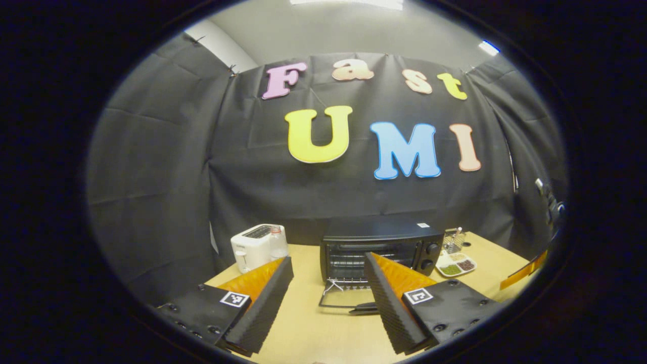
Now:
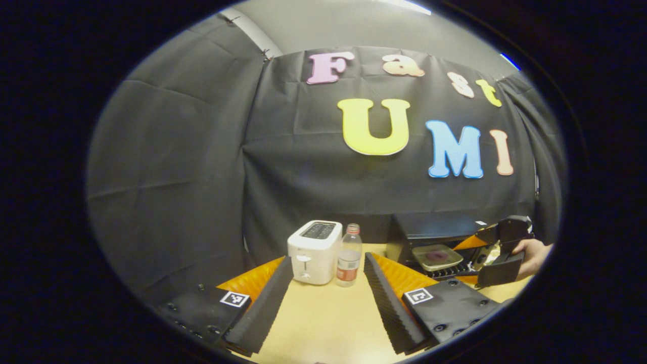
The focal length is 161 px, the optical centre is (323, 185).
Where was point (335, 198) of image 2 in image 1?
[284, 204]
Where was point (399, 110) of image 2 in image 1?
[341, 116]
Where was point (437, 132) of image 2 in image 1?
[383, 134]
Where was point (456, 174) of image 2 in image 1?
[406, 174]
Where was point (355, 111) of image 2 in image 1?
[300, 122]
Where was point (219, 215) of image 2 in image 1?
[189, 221]
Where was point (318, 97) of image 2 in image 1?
[270, 111]
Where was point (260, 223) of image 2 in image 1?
[226, 228]
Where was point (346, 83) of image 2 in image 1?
[296, 95]
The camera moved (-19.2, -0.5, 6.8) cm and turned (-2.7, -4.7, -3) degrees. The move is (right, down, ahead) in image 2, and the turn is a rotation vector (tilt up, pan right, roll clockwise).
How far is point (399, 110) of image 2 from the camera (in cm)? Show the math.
Match in image 1: (341, 116)
Lens distortion: too large to triangulate
Depth by eye ≈ 64.7 cm
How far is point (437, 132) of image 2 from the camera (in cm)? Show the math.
Match in image 1: (383, 134)
Lens distortion: too large to triangulate
Depth by eye ≈ 61.4 cm
